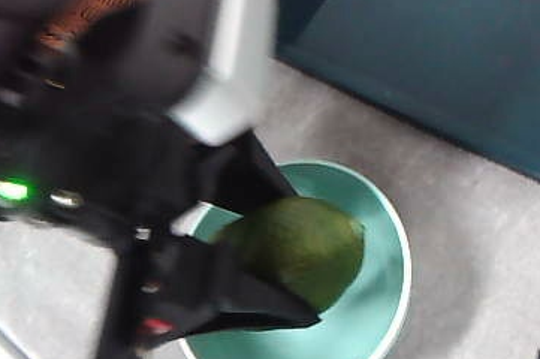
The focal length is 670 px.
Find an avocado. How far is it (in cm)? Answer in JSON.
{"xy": [293, 249], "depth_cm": 26.2}
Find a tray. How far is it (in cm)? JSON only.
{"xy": [506, 17], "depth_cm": 39.4}
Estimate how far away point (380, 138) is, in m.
0.393
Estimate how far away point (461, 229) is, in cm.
35.9
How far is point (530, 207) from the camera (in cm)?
35.2
